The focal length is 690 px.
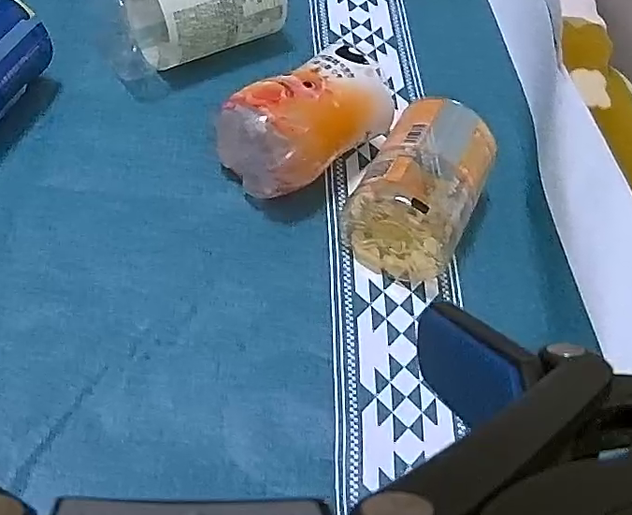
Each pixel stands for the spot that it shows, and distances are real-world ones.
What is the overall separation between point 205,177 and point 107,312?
9.6cm

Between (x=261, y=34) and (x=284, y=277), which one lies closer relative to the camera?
(x=284, y=277)

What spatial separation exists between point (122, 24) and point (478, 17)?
0.265 meters

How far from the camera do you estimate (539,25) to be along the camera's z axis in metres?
0.447

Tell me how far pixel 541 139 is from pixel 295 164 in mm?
157

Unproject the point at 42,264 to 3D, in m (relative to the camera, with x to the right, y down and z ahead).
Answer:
(-0.136, 0.006, 0.332)

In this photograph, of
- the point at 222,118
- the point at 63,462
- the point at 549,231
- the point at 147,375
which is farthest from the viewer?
the point at 549,231

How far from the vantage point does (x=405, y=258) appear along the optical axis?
346mm

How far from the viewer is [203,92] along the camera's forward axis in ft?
1.337

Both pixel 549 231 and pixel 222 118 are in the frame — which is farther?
pixel 549 231

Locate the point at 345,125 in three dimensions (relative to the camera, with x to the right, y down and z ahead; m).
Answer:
(0.016, -0.068, 0.356)

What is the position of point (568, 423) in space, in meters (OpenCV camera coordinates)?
(0.031, 0.021, 0.080)

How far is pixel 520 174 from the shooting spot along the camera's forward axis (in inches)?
16.34

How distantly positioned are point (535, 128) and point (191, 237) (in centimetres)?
22.1

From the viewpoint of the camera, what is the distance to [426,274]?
347mm

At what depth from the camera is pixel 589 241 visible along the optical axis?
1.112 ft

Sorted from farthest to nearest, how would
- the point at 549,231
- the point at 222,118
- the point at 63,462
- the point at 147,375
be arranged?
the point at 549,231 > the point at 222,118 > the point at 147,375 > the point at 63,462

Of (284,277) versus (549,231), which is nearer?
(284,277)

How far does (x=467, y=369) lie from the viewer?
12.1 cm

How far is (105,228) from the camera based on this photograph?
350 mm

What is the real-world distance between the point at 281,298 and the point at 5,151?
0.176 m

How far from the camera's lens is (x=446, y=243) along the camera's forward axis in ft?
1.084

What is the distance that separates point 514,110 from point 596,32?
0.328 metres
